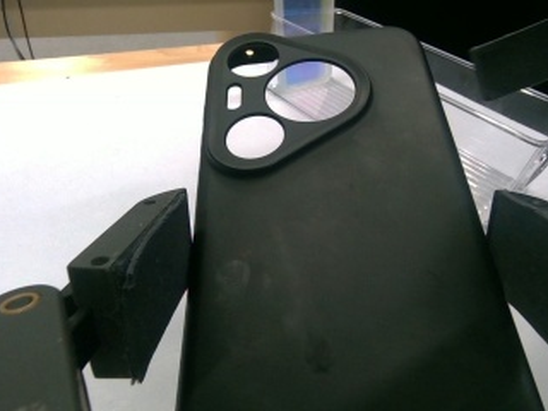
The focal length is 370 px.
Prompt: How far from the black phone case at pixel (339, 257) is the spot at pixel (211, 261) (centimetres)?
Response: 3.1 centimetres.

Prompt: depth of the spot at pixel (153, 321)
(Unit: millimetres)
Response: 78 millimetres.

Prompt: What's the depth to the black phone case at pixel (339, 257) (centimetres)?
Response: 8.7 centimetres.

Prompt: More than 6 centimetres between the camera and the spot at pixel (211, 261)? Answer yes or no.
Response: Yes.

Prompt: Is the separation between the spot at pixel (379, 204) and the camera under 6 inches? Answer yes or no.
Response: Yes.

